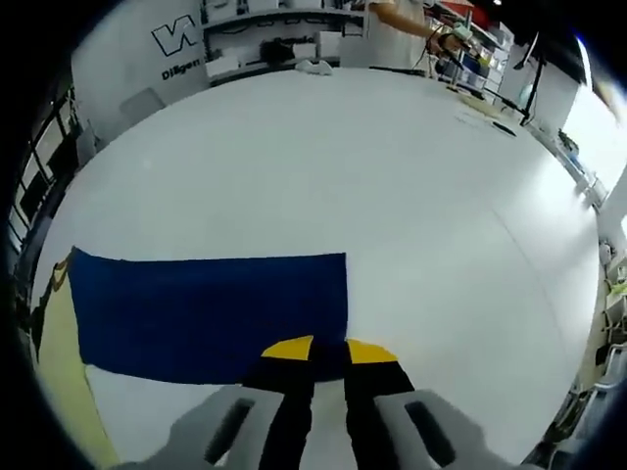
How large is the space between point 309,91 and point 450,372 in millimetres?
558

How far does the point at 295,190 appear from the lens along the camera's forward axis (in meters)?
0.19

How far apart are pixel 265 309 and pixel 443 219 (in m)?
0.18

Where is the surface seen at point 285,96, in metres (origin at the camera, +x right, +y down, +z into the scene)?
(-0.091, -0.341, 0.376)

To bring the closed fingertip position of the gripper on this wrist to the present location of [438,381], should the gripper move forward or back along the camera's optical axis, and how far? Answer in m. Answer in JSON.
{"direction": "back", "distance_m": 0.025}

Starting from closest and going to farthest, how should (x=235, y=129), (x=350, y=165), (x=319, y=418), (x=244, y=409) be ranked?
(x=244, y=409)
(x=319, y=418)
(x=350, y=165)
(x=235, y=129)

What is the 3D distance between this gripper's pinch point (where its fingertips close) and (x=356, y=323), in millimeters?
10

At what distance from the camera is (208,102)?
0.42 meters

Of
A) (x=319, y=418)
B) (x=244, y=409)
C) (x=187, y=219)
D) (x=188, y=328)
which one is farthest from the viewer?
(x=187, y=219)

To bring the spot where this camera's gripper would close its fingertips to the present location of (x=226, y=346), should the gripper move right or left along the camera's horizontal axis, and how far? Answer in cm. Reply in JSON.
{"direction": "left", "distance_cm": 7.6}

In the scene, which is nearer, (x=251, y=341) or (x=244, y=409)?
(x=244, y=409)

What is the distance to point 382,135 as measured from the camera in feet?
0.87

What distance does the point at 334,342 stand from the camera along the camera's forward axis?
0.381 ft

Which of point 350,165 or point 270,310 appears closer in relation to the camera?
point 270,310

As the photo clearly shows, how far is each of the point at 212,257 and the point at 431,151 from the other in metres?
0.30

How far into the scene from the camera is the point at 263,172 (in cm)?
21.0

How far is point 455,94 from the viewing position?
23.72 inches

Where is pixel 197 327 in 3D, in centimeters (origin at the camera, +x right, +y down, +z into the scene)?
(-9.1, 5.8, 11.9)

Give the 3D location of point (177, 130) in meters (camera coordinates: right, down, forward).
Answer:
(-0.326, -0.255, 0.317)

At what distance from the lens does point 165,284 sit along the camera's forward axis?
0.445 ft

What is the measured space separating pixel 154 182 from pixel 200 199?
0.13 m

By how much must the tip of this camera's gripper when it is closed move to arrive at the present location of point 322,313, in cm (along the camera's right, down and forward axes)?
(-1.3, -1.1, 0.1)

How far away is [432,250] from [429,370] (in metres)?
0.10

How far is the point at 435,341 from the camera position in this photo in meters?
0.12

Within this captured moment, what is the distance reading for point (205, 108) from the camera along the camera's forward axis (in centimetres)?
38.5

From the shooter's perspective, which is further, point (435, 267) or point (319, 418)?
point (435, 267)

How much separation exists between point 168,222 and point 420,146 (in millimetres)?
341
